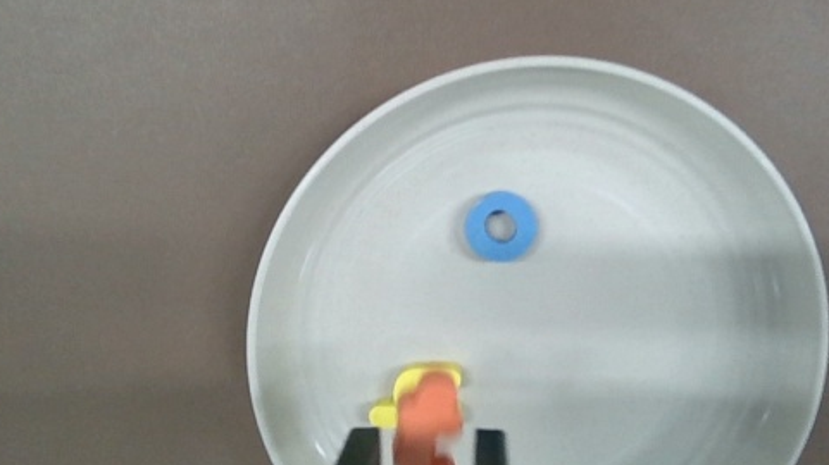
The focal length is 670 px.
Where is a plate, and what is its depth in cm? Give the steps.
Position in the image: (645, 352)
Opposite edges: (250, 382), (819, 264)
Size in pixels = √((819 - 250)² + (382 - 264)²) = 581 px
Physical size ≈ 19.6 cm
Distance = focal length × physical size / size in pixels = 670 × 19.6 / 581 = 22.6 cm
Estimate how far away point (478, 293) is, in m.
0.243
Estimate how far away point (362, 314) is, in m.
0.240
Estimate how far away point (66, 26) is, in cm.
22.8
